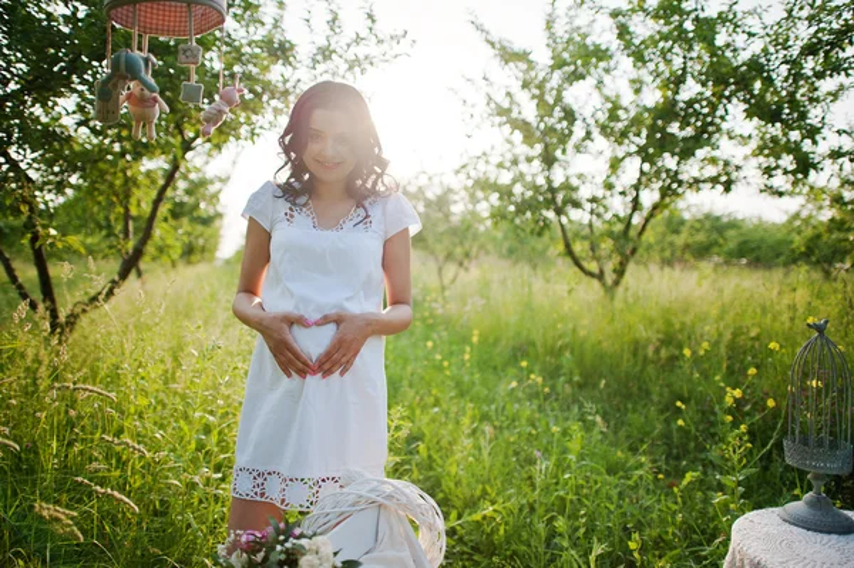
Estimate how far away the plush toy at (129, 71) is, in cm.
162.4
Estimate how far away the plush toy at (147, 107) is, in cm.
175.9
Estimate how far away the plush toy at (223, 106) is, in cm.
185.4
